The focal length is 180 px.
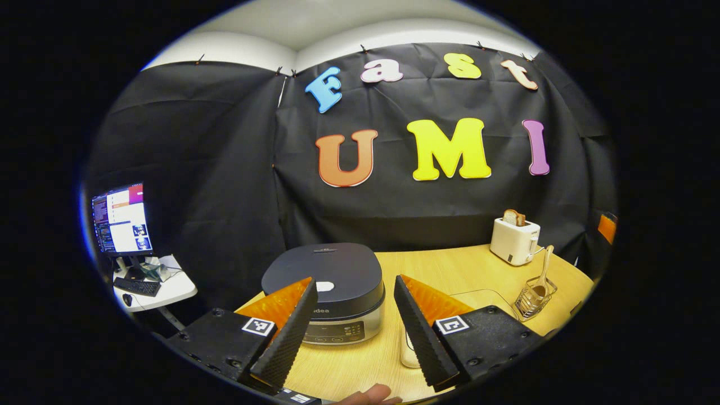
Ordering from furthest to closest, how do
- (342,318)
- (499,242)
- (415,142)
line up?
(415,142), (499,242), (342,318)

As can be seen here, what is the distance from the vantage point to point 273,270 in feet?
0.890

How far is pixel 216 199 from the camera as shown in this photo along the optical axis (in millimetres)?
655

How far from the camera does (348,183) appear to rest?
30.29 inches

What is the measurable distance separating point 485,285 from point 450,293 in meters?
0.116

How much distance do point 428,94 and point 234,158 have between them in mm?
976

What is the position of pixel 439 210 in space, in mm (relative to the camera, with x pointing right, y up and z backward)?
(317, -27, -654)

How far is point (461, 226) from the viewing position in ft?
2.102

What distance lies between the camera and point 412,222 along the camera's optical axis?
2.295 feet

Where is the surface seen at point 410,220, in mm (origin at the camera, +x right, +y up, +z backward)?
(210, -75, -700)

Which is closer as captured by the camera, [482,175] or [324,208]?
[482,175]

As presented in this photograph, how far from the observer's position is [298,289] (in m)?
0.115

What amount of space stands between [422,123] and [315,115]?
1.818 feet

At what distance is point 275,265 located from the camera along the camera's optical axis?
29.1 centimetres

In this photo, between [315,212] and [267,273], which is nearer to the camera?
[267,273]

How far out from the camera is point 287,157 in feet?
2.790

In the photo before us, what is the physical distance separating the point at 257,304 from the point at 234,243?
0.859 metres

